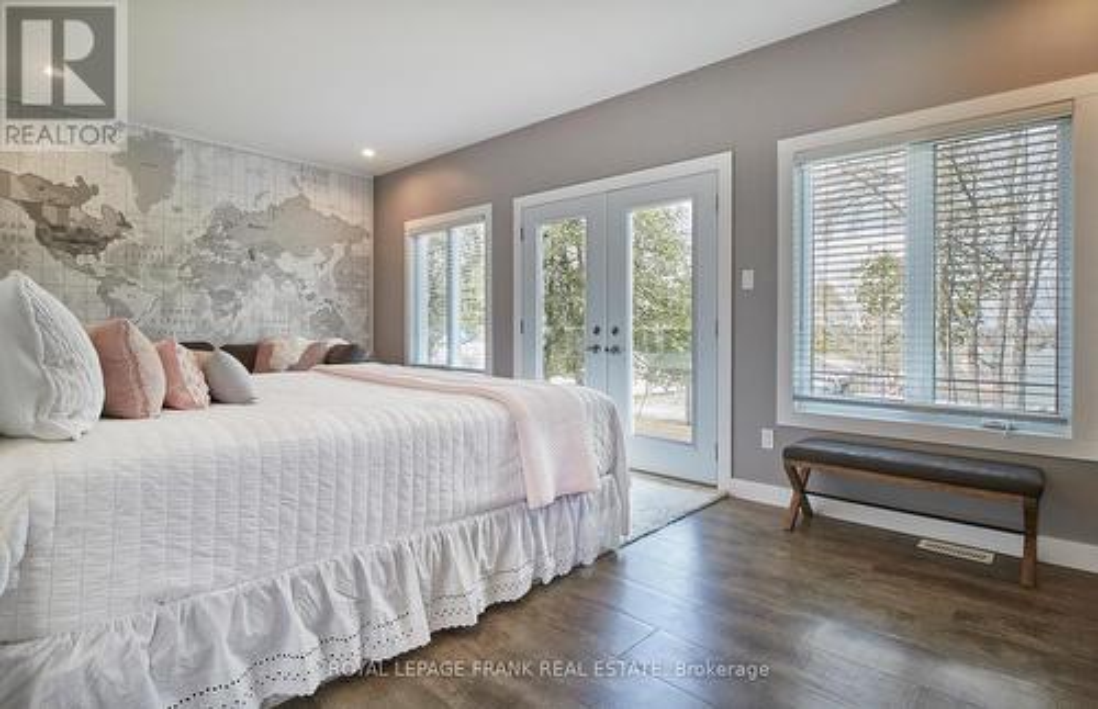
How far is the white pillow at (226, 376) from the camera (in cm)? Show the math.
Opposite edges: (201, 356), (256, 400)
True size: about 25.5 cm
Size in the image = sqrt((256 - 201)^2 + (400 - 356)^2) = 70 px
Focal length: about 570 px
Distance = focal length * true size / size in the image = 570 * 25.5 / 70 = 207.6 cm
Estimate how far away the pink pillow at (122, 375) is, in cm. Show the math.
Opposite edges: (120, 318), (138, 419)
True size: about 29.9 cm
Size in the image = sqrt((138 - 120)^2 + (419 - 318)^2) = 103 px
Distance = focal length * true size / size in the image = 570 * 29.9 / 103 = 165.5 cm
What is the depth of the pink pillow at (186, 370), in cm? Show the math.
Opposite edges: (173, 338), (184, 410)
True size: about 24.3 cm
Size in the image = sqrt((184 - 173)^2 + (410 - 338)^2) = 73 px
Distance = focal length * true size / size in the image = 570 * 24.3 / 73 = 189.7 cm
